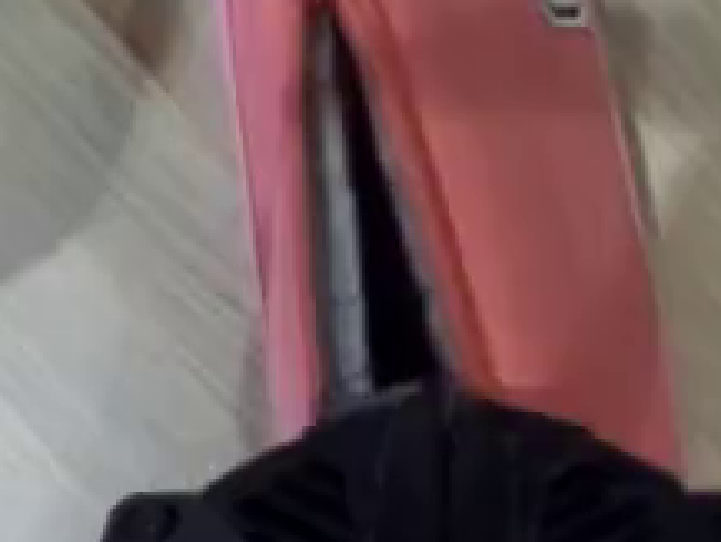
**Question:** Can you tell how far the surface at (121, 134) is from the camera (cm)?
**Answer:** 31.6 cm

**Question:** the depth at the surface at (397, 104) (cm)?
**Answer:** 21.6 cm

**Question:** Tell which is farther away: the surface at (486, 141) or the surface at (187, 387).
**Answer:** the surface at (187, 387)

